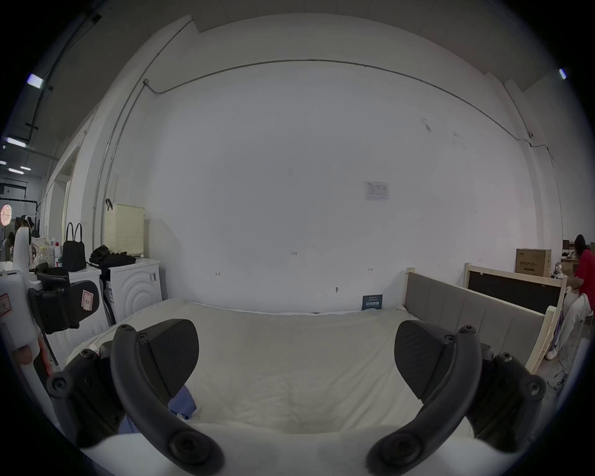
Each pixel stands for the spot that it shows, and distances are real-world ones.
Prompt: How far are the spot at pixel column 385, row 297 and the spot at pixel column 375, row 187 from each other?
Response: 0.923 metres

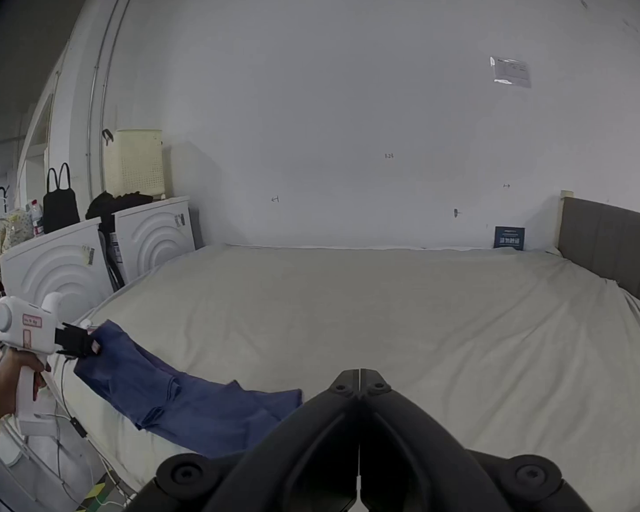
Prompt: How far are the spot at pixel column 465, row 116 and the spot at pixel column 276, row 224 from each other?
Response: 1.184 metres

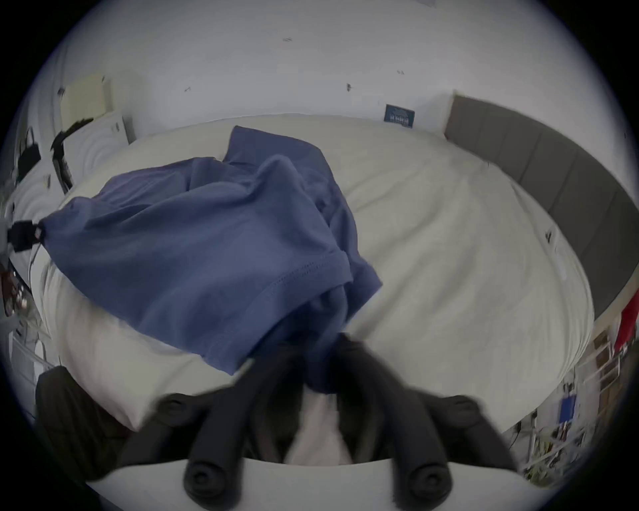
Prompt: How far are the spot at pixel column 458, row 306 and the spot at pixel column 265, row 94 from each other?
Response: 1.217 metres

